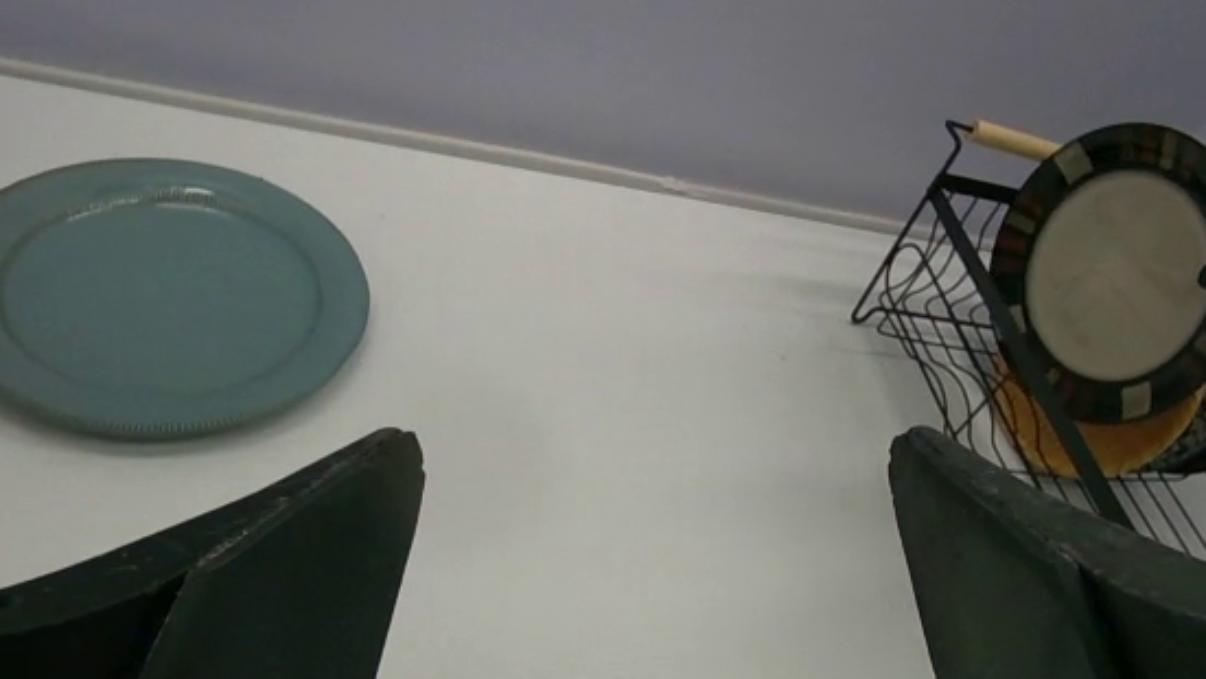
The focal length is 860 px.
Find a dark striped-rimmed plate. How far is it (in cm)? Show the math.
Pixel: (1112, 226)
Edges: (1065, 144), (1199, 385)
Span in the image = sqrt((1199 - 1065)^2 + (385 - 144)^2) = 276 px
Physical span: about 20.2 cm
Depth = focal length * physical span / span in the image = 860 * 20.2 / 276 = 62.9 cm
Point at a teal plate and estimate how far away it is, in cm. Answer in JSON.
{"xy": [174, 296], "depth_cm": 50.3}
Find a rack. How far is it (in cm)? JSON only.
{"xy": [933, 301], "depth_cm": 82.6}
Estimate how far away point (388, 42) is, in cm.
67.3
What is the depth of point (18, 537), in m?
0.393
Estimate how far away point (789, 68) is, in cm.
77.5
